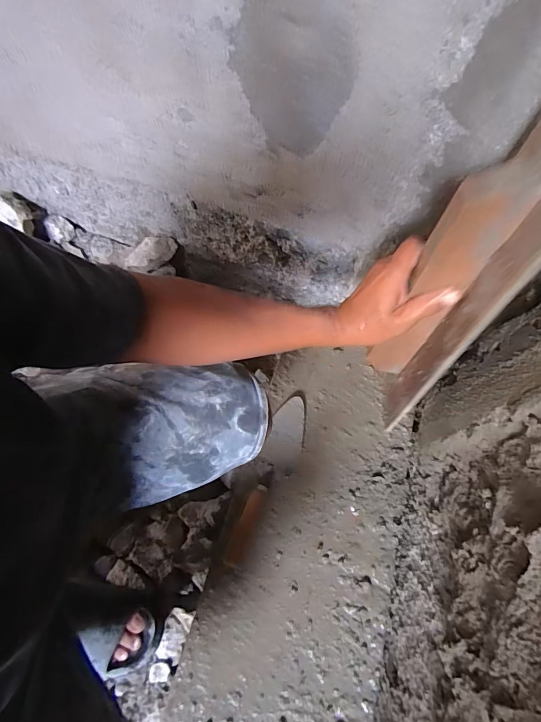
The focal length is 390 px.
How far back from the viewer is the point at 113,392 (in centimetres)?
45.9

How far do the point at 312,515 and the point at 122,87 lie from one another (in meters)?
0.720

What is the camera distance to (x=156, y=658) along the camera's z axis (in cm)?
66.4

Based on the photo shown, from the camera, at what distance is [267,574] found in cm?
65.6

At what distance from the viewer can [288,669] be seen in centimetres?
59.9

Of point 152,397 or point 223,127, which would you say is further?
point 223,127

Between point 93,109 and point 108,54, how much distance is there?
11.5 centimetres

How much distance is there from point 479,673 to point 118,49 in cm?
78.8

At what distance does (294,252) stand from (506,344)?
0.433 metres

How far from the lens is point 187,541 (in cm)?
71.2

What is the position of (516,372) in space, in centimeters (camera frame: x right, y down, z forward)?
(25.9, 1.2, 41.3)

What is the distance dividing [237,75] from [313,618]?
0.776m

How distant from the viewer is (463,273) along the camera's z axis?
0.394m

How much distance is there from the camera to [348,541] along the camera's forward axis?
675mm

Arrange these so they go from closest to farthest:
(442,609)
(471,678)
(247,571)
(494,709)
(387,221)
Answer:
(494,709)
(471,678)
(442,609)
(387,221)
(247,571)

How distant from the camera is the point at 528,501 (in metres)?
0.363

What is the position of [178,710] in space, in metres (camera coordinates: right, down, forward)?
(-0.137, 0.517, 0.578)

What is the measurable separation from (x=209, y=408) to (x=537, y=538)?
0.342 m

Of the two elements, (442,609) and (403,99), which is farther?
(442,609)

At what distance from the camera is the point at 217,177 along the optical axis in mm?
619

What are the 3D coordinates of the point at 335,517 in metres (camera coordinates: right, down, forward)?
(0.116, 0.279, 0.695)

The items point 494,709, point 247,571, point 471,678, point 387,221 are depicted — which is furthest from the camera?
point 247,571

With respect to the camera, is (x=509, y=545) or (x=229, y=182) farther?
(x=229, y=182)
